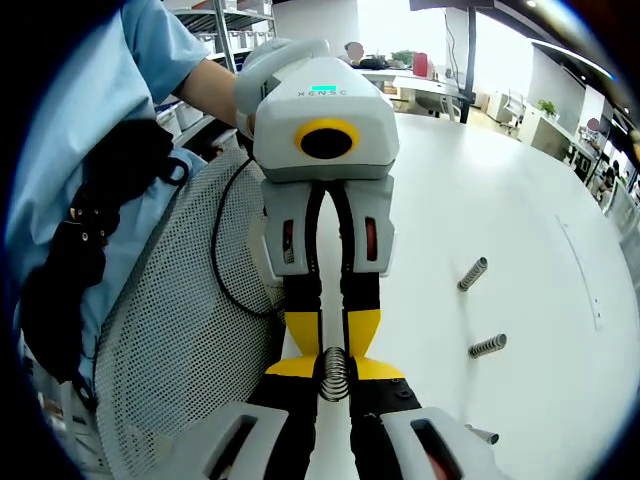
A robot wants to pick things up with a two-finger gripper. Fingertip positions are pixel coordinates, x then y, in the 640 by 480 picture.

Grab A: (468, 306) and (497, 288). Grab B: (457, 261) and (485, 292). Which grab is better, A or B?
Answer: B

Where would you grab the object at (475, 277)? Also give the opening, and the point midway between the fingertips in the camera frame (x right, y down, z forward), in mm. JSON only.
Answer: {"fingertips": [[464, 264], [478, 289]], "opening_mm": 35, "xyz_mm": [164, 24, 206]}

